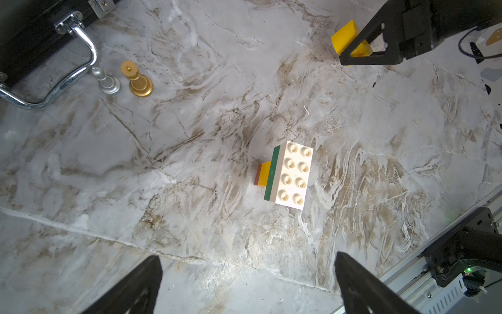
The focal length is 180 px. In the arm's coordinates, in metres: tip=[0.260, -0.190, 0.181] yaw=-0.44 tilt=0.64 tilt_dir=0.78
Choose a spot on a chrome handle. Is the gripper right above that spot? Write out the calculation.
Chrome handle: pixel (70, 25)
Where the gripper would land: (218, 215)
Offset right in the image ≈ -0.181 m
Offset up in the image ≈ 0.216 m
Image right, in the arm's axes = (cos(yaw), sin(yaw)) = (cos(-0.44), sin(-0.44)) = (0.905, -0.426)
Image up, in the arm's axes = (-sin(yaw), cos(yaw)) = (0.426, 0.905)
Move = offset right · image right + offset up · image up = -0.181 · (0.905, -0.426) + 0.216 · (0.426, 0.905) = (-0.072, 0.273) m
Target = tip + move = (0.260, -0.190) + (-0.072, 0.273) = (0.188, 0.083) m
Distance to move = √((-0.072)² + 0.273²) = 0.282 m
Lined up (within 0.02 m)? 0.282 ≥ 0.02, so no
